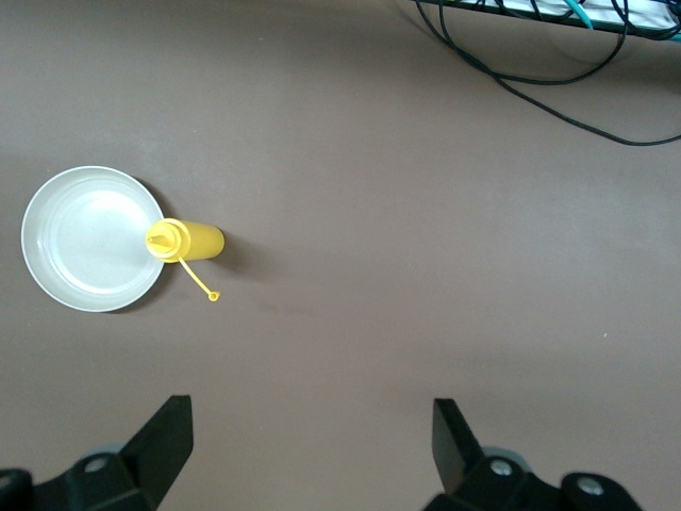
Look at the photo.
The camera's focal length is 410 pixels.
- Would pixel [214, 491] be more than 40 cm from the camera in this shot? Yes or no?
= Yes
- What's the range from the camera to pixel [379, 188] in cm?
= 57.8
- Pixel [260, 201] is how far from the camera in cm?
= 57.8
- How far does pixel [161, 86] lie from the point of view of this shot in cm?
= 57.3
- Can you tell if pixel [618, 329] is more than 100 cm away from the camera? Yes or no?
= No
